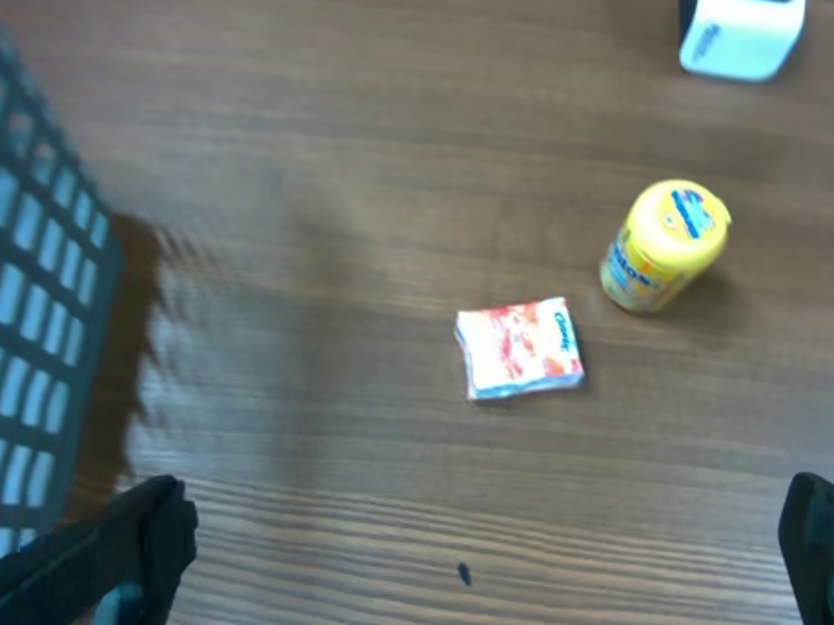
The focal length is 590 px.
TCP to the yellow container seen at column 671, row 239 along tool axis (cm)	24.9
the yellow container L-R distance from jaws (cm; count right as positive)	10.6
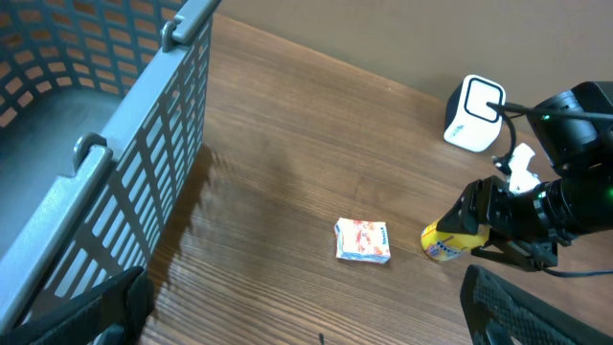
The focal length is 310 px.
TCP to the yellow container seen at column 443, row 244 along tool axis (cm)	26.4
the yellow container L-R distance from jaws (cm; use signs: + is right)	18.6
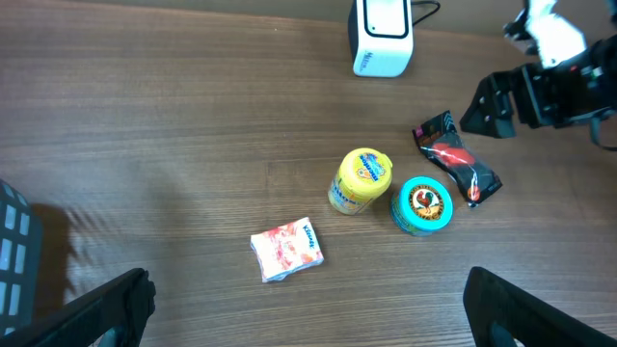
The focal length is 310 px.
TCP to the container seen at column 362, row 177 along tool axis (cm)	22.6
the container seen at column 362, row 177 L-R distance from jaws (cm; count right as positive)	5.7
